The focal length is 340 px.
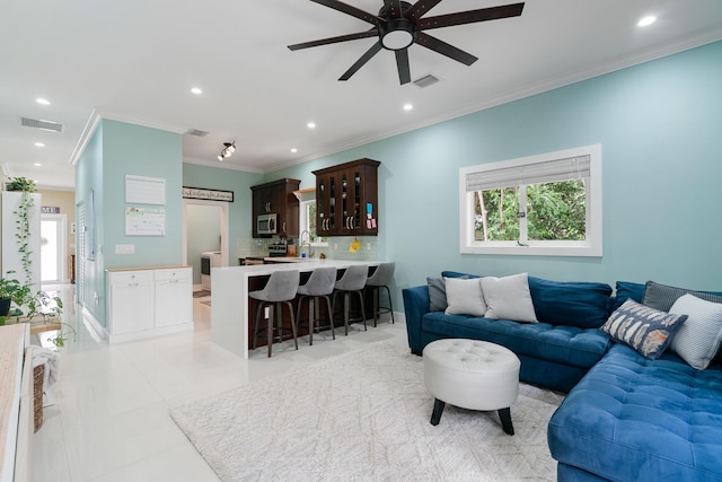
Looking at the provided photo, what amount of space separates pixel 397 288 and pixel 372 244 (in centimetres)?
82

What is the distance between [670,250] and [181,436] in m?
4.10

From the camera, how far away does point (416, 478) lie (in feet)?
5.87

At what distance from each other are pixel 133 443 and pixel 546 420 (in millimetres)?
2693

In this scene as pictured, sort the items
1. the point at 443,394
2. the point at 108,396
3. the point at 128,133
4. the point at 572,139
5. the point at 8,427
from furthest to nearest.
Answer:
the point at 128,133
the point at 572,139
the point at 108,396
the point at 443,394
the point at 8,427

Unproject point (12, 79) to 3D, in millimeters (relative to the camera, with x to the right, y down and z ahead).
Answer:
(-3525, -1634, 3455)

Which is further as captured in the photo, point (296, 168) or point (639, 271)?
point (296, 168)

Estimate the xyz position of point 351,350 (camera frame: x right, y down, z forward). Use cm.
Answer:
(-11, 122, 381)

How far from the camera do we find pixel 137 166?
178 inches

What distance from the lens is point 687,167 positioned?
2900mm

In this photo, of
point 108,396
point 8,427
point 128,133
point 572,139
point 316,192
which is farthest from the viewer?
point 316,192

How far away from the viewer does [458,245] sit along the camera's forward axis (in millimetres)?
4395

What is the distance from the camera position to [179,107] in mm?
4211

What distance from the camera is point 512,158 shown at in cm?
393

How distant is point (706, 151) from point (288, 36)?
3597mm

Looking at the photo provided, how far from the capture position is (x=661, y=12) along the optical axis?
2.55m

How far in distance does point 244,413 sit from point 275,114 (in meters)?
3.62

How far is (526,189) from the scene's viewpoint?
3.96m

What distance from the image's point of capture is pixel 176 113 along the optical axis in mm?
4387

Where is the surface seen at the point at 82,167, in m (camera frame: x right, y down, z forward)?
(-4.71, -1.24, 5.78)

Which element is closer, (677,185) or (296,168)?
(677,185)

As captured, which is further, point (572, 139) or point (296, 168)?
point (296, 168)

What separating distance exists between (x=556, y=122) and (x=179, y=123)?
15.6ft
